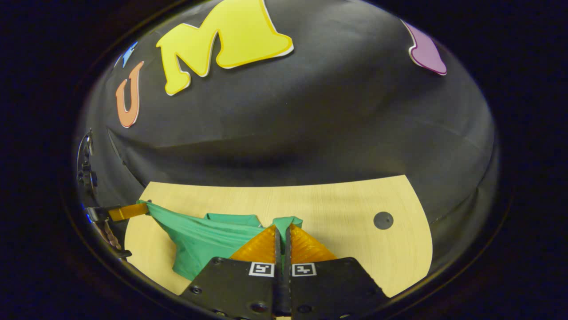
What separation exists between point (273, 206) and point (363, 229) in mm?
232

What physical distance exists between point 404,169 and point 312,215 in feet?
1.084

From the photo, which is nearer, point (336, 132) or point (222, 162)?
point (336, 132)

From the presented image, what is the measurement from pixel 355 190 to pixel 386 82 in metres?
0.307

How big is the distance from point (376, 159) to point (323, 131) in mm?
176

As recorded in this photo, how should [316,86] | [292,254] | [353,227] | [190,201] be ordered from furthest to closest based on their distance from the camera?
[190,201], [353,227], [316,86], [292,254]

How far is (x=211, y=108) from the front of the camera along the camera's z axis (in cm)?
27.0

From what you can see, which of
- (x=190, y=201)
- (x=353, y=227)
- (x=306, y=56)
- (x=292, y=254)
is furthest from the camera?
(x=190, y=201)

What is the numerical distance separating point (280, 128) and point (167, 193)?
1.754 ft

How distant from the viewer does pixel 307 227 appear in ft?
0.939

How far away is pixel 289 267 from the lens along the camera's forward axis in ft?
0.207

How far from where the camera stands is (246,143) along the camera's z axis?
341 millimetres

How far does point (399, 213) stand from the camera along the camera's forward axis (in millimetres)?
251

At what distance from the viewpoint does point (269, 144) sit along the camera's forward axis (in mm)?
335

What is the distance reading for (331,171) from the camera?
1.258 ft

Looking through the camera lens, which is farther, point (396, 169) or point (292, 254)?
point (396, 169)

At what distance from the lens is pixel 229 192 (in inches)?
15.86

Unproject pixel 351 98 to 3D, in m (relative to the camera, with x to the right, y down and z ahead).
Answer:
(0.127, -0.142, 0.222)

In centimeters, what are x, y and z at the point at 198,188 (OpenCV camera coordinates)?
(-30.7, 9.9, 42.9)

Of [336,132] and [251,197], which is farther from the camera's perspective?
[251,197]

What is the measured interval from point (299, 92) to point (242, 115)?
132 millimetres

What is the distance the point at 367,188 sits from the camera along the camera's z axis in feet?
1.116

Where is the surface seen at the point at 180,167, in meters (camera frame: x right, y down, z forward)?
(-0.423, 0.016, 0.462)
